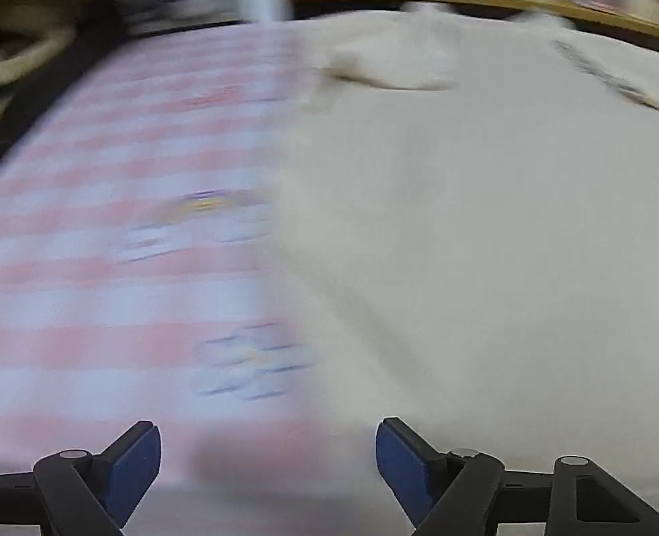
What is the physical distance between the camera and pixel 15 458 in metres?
0.16

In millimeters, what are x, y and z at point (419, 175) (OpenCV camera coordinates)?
(55, -56, 294)

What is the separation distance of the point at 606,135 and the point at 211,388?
1.140 ft

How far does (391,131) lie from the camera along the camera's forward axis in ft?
1.11

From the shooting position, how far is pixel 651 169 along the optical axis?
1.015ft

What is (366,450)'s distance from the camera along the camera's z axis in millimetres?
167

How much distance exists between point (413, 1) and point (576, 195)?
45.7 centimetres

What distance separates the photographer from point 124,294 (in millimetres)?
230

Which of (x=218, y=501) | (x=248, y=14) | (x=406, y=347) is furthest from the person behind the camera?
(x=248, y=14)

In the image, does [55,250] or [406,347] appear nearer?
[406,347]

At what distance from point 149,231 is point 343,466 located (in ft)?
0.57

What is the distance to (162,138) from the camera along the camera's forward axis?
1.152 feet

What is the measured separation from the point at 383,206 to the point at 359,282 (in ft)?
0.20

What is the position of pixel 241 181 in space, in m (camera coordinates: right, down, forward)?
(-0.053, -0.053, 0.300)

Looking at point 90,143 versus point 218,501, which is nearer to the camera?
point 218,501

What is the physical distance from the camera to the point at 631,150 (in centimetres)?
32.9

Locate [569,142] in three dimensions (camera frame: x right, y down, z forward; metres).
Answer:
(0.177, -0.093, 0.330)

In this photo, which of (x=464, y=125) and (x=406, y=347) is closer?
(x=406, y=347)

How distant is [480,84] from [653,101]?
0.20 m

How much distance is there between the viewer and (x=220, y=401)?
184 mm

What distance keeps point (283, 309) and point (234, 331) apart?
24 mm

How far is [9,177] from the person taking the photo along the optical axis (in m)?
0.33

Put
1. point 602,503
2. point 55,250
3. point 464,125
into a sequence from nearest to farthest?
1. point 602,503
2. point 55,250
3. point 464,125
